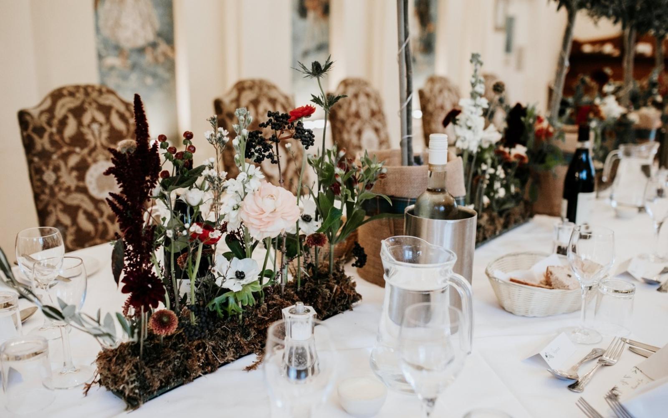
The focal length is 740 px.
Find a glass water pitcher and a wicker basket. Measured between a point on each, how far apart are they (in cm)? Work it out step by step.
Glass water pitcher: pixel (411, 288), depth ≈ 119.4 cm
Wicker basket: pixel (529, 294), depth ≈ 142.6 cm
Gap across the image ≈ 25.3 cm
Depth gap = 142.6 - 119.4 = 23.2 cm
Total distance = √(gap across the image² + depth gap²) = √(25.3² + 23.2²) = 34.3 cm
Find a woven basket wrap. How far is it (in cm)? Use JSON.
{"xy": [401, 197], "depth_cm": 150.3}
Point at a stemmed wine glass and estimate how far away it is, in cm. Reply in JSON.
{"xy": [71, 296], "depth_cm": 126.4}
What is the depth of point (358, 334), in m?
1.371
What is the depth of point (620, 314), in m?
1.413
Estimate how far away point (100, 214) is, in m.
2.096
